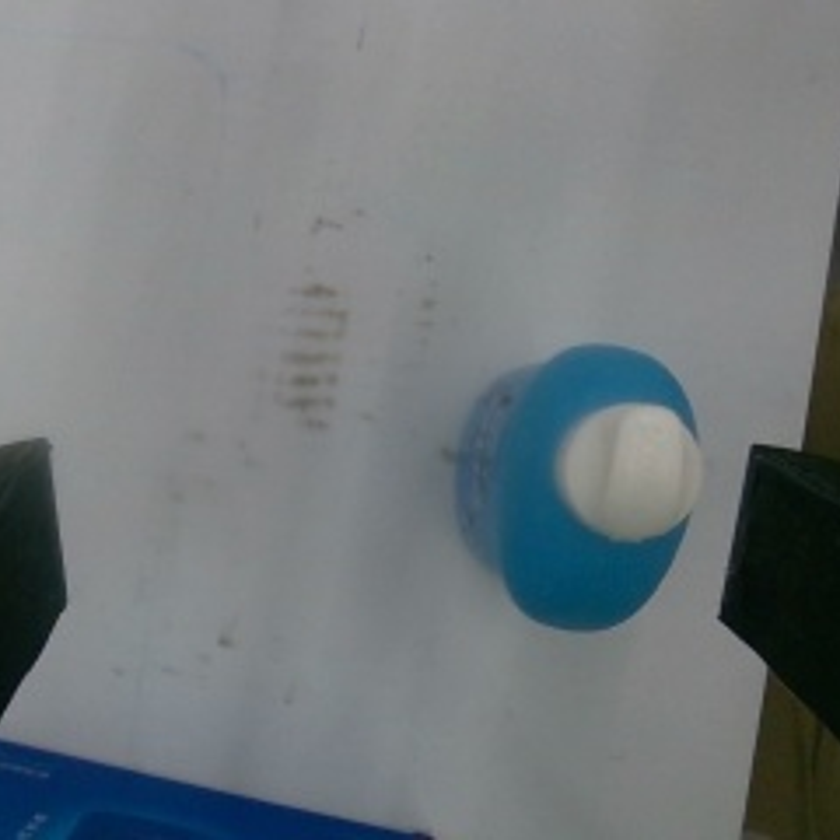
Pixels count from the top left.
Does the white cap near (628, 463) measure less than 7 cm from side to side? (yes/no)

Yes

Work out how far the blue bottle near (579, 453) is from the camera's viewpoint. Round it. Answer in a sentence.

In this image, the depth of the blue bottle near (579, 453) is roughly 0.18 m.

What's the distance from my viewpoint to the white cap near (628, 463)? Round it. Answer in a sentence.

Relative to the camera, the white cap near (628, 463) sits at a depth of 0.18 m.

